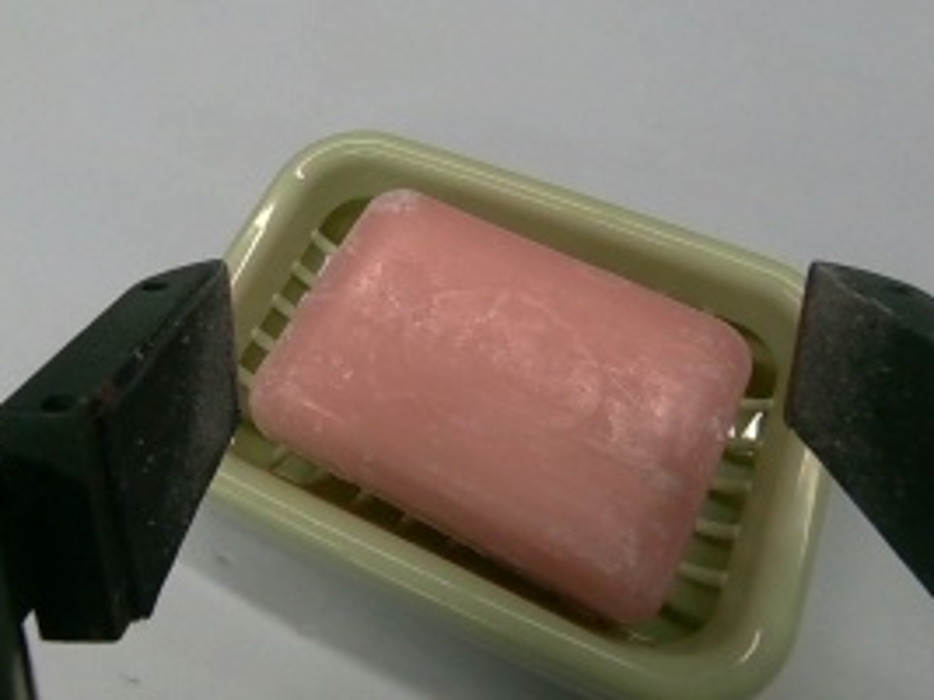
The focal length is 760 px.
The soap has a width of 5.2 centimeters.
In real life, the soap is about 7.6 centimeters long.
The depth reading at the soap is 12.8 centimeters.
